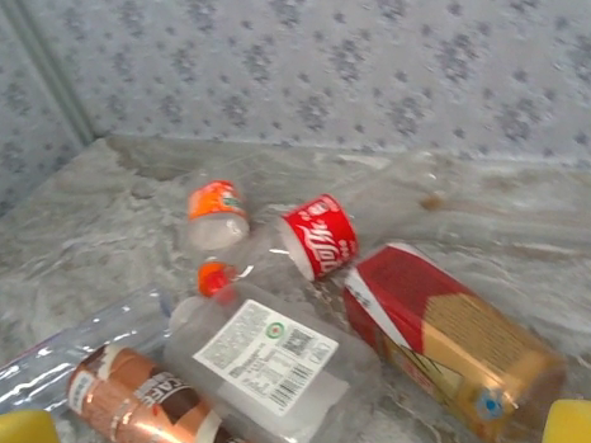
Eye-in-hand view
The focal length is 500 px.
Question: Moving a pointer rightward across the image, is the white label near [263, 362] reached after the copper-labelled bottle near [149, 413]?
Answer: Yes

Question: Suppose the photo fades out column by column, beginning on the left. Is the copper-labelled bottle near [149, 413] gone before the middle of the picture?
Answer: Yes

